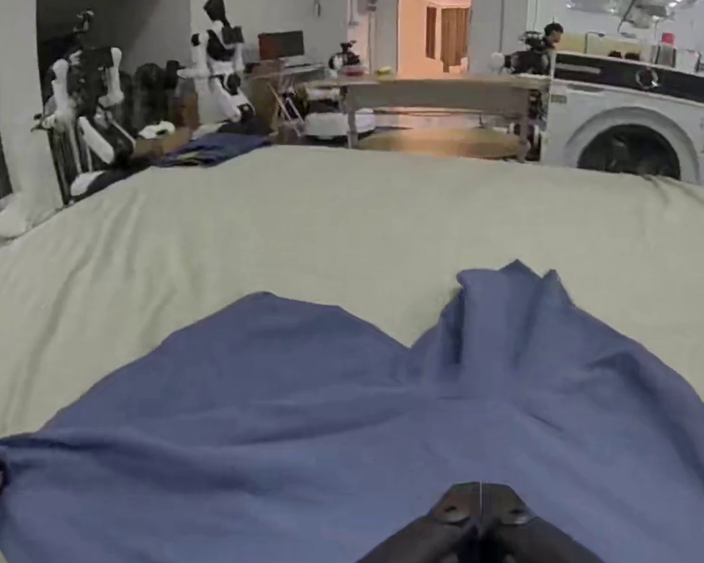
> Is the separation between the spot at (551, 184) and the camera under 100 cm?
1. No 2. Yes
2. Yes
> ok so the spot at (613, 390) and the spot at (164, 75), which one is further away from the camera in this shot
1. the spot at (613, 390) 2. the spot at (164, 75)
2. the spot at (164, 75)
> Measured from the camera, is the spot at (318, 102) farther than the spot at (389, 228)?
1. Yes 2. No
1. Yes
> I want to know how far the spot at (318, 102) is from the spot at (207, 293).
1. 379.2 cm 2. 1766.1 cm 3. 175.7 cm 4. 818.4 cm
1. 379.2 cm
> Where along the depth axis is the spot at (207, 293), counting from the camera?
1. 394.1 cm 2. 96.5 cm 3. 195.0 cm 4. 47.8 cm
4. 47.8 cm
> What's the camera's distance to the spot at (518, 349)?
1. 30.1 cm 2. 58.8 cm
1. 30.1 cm
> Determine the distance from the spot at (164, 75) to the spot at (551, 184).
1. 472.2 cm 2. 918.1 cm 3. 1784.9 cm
1. 472.2 cm
